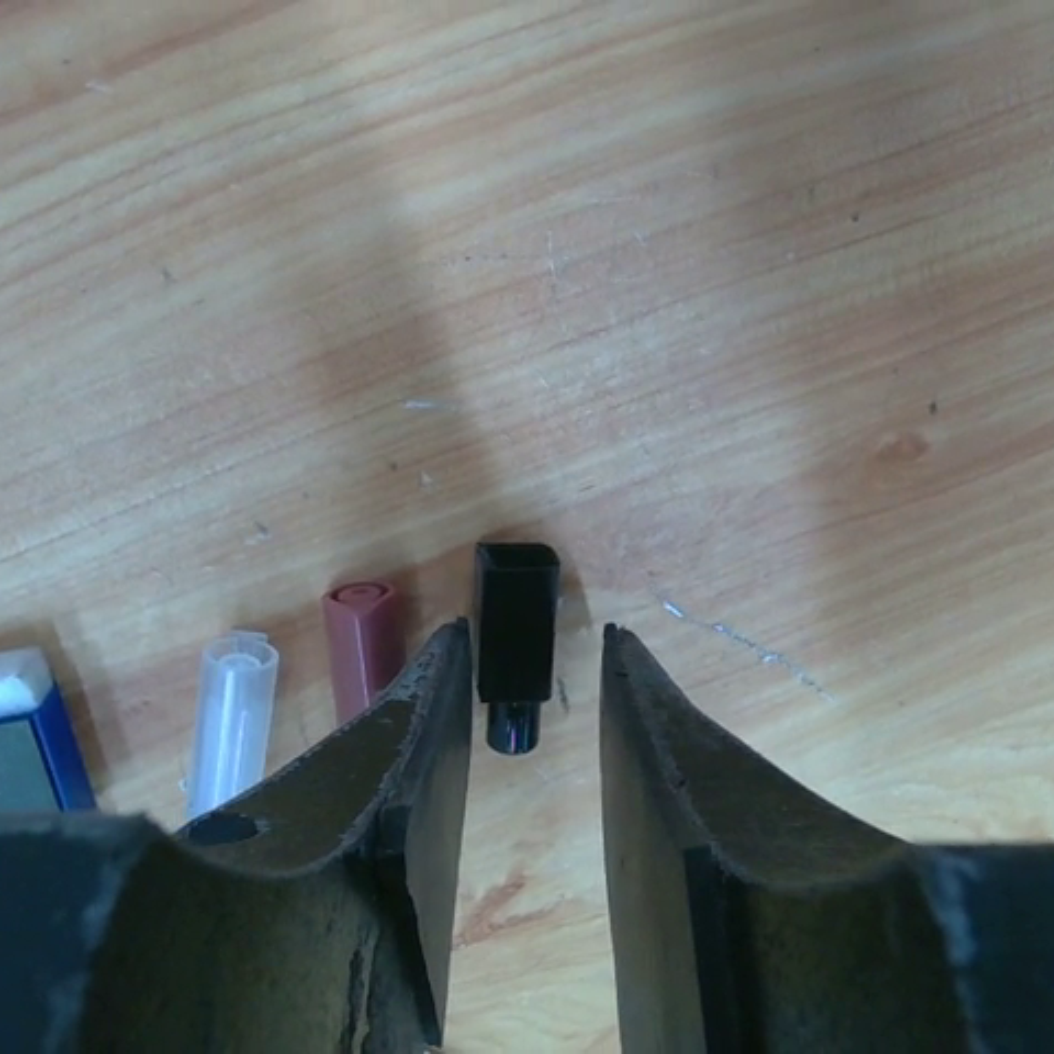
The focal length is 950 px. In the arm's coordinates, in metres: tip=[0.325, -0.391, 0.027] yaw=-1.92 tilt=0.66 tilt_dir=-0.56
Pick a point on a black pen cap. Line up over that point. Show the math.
Black pen cap: pixel (517, 615)
Spot straight below the gripper: (537, 646)
Gap right in the picture ≈ -0.003 m
Gap up in the picture ≈ 0.005 m
Picture right, in the arm's axes = (cos(yaw), sin(yaw)) = (cos(-1.92), sin(-1.92)) = (-0.342, -0.940)
Picture up, in the arm's axes = (-sin(yaw), cos(yaw)) = (0.940, -0.342)
Move = gap right · picture right + gap up · picture up = -0.003 · (-0.342, -0.940) + 0.005 · (0.940, -0.342) = (0.006, 0.001) m
Target = tip + move = (0.325, -0.391) + (0.006, 0.001) = (0.331, -0.390) m
Length of the move = √(0.006² + 0.001²) = 0.006 m
Lined up before moving (within 0.02 m)? 0.006 < 0.02, so yes
